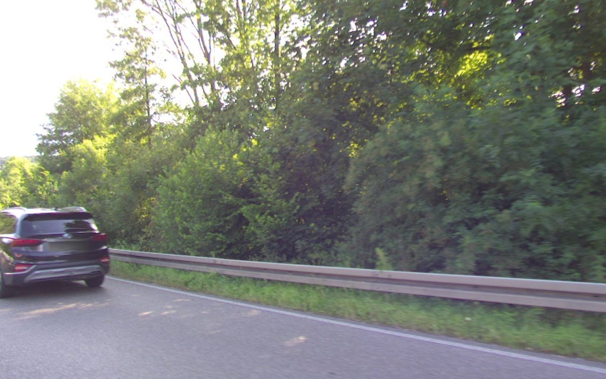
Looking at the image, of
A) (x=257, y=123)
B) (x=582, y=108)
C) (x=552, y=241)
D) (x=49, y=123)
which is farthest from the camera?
(x=49, y=123)

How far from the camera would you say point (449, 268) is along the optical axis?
776 centimetres

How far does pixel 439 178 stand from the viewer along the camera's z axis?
7.55m

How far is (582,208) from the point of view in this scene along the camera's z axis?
6.63 meters

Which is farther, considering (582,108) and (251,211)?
(251,211)

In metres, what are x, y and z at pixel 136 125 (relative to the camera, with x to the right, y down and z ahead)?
(-9.46, -3.53, 26.52)

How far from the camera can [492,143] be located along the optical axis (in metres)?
7.53

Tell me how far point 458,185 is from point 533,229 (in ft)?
4.61

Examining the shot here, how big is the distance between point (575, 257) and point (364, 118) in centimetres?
459

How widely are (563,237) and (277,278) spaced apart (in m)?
4.60

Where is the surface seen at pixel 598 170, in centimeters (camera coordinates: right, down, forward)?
(438, -27, 677)

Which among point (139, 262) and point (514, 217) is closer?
point (514, 217)

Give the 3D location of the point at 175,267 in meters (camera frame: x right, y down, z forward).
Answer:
(-2.91, 1.74, 10.51)

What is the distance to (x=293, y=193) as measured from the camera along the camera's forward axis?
1192cm

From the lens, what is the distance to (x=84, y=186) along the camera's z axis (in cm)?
2455

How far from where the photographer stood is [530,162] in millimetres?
7013

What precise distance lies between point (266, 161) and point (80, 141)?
3337 cm

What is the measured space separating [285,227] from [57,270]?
15.9ft

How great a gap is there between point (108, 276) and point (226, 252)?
13.5 ft

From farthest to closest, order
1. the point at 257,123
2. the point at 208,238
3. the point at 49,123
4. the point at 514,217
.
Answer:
the point at 49,123 → the point at 257,123 → the point at 208,238 → the point at 514,217

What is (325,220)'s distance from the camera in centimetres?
1305

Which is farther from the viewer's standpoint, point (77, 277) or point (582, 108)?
point (582, 108)

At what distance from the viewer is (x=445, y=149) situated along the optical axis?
26.3 feet
